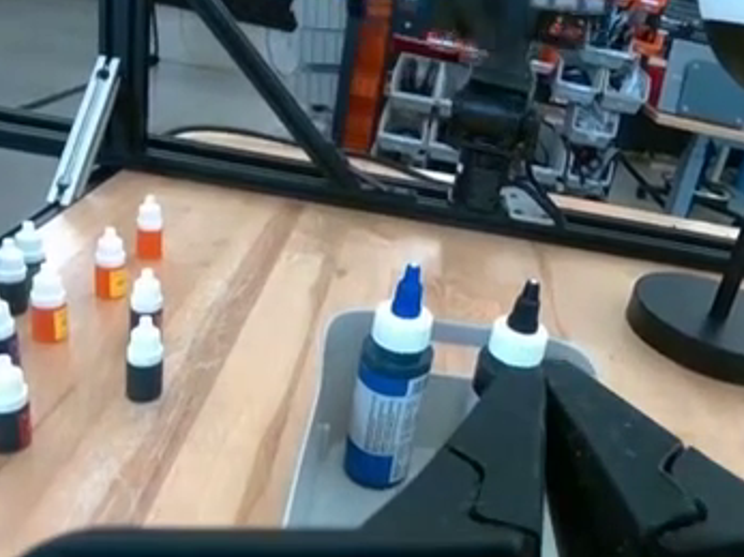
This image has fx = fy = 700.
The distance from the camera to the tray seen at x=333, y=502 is 0.337 m.
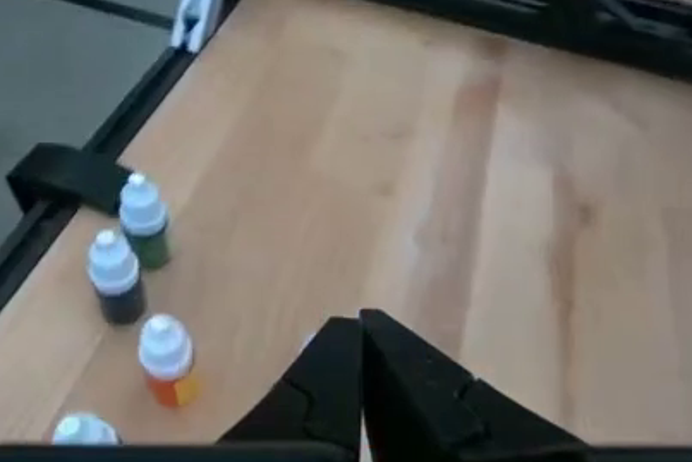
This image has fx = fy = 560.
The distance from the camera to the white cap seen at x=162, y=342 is 0.178 m.
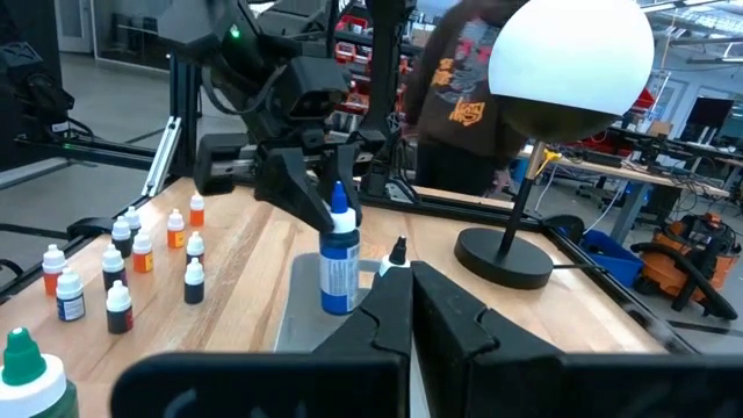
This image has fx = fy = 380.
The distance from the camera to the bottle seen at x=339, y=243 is 0.306 m.
